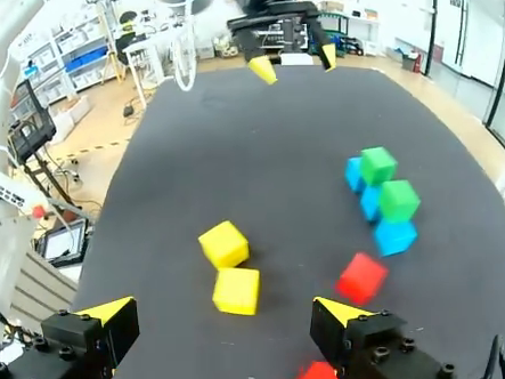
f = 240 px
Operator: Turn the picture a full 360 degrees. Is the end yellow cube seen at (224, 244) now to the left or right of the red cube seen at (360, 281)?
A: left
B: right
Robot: A
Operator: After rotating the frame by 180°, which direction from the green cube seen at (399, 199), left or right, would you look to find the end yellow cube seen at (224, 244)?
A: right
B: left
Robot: A
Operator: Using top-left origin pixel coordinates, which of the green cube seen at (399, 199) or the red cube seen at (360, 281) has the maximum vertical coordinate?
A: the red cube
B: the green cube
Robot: A
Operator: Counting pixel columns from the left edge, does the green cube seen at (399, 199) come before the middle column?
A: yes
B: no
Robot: B
